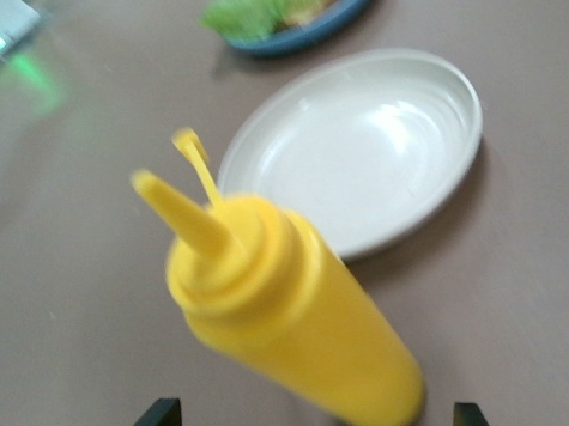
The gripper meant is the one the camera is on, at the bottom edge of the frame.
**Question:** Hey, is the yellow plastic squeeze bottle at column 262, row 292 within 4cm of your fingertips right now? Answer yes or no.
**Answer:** No.

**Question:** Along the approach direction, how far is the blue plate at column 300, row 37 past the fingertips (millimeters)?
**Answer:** Approx. 325mm.

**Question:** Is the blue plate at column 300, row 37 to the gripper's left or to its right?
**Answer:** Left.

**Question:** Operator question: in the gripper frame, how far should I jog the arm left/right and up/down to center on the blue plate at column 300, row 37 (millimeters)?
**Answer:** 39mm left / 229mm up.

